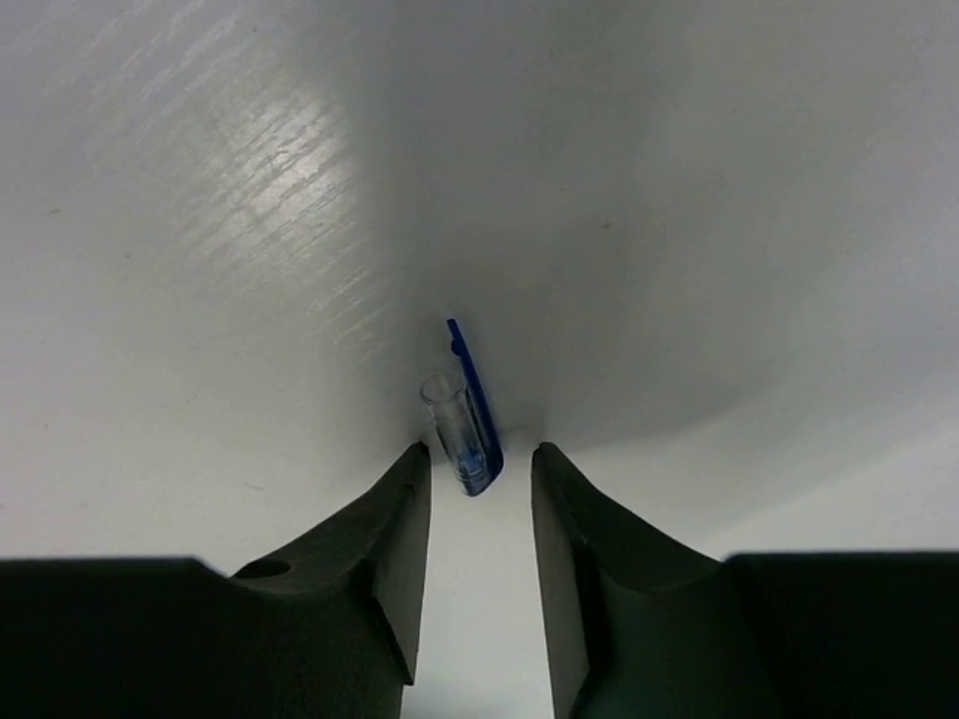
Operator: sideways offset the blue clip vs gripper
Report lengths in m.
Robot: Right by 0.002 m
